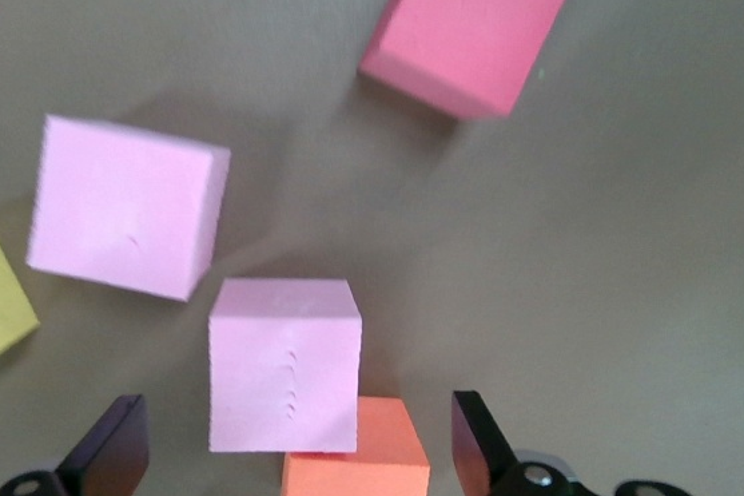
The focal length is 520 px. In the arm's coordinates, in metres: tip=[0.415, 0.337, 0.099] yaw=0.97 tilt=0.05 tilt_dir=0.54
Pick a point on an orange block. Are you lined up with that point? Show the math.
Orange block: at (353, 473)
Going straight down, the gripper lands at: (301, 343)
Error right in the picture ~ 0.020 m
Error up in the picture ~ -0.060 m
Picture right, in the arm's axes = (cos(yaw), sin(yaw)) = (cos(0.97), sin(0.97)) = (0.565, 0.825)
Picture up, in the arm's axes = (-sin(yaw), cos(yaw)) = (-0.825, 0.565)
Move = error right * picture right + error up * picture up = 0.020 * (0.565, 0.825) + (-0.060) * (-0.825, 0.565) = (0.061, -0.017) m
New position = tip + move = (0.415, 0.337) + (0.061, -0.017) = (0.476, 0.320) m
Distance to move = sqrt(0.061**2 + (-0.017)**2) = 0.063 m
Lined up (within 0.02 m)? 0.063 >= 0.02, so no
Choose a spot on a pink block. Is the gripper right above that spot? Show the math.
Pink block: at (285, 362)
Going straight down, the gripper lands at: (301, 343)
Error right in the picture ~ -0.007 m
Error up in the picture ~ -0.008 m
Picture right, in the arm's axes = (cos(yaw), sin(yaw)) = (cos(0.97), sin(0.97)) = (0.565, 0.825)
Picture up, in the arm's axes = (-sin(yaw), cos(yaw)) = (-0.825, 0.565)
Move = error right * picture right + error up * picture up = -0.007 * (0.565, 0.825) + (-0.008) * (-0.825, 0.565) = (0.003, -0.010) m
New position = tip + move = (0.415, 0.337) + (0.003, -0.010) = (0.418, 0.327) m
Distance to move = sqrt(0.003**2 + (-0.010)**2) = 0.010 m
Lined up (within 0.02 m)? 0.010 < 0.02, so yes
